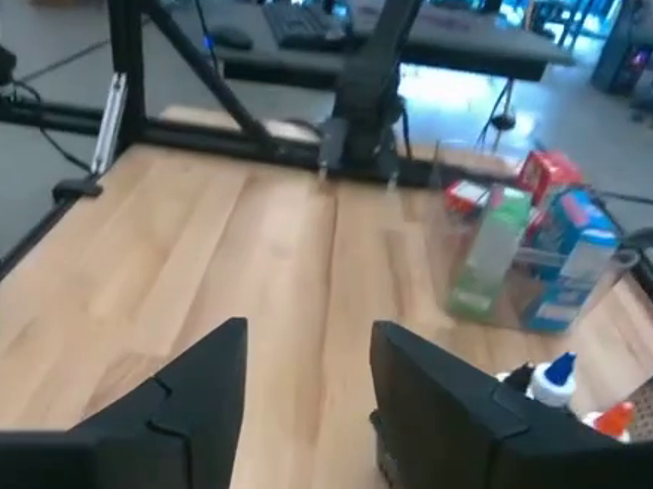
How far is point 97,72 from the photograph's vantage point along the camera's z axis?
312.0cm

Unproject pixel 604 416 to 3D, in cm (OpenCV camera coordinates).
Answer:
(17.0, 10.6, 31.2)

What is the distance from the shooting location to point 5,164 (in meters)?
2.112

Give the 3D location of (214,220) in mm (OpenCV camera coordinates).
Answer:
(-143, -30, 607)

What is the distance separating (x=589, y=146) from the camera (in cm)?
355.8

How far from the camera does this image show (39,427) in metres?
0.340

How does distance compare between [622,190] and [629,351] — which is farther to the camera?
[622,190]

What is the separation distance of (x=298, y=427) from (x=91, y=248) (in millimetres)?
312

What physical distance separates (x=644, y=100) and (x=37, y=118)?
4.987 m

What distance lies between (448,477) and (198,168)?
0.689 metres

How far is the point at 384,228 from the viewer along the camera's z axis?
0.661m

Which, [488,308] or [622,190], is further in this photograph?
[622,190]

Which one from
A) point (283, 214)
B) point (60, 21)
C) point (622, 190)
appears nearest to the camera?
point (283, 214)

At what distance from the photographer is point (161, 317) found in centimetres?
45.5

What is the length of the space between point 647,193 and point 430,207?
9.509 feet

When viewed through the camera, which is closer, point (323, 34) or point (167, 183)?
point (167, 183)

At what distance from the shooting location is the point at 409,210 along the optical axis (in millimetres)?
710

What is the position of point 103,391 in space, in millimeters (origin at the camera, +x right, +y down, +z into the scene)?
(-183, 121, 376)

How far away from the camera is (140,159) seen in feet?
2.329

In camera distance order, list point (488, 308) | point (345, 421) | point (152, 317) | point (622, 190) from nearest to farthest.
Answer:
point (345, 421) < point (152, 317) < point (488, 308) < point (622, 190)

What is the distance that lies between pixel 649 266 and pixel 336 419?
1.605ft

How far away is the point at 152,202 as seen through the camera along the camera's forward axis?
615 millimetres

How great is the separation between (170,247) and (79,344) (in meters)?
0.165
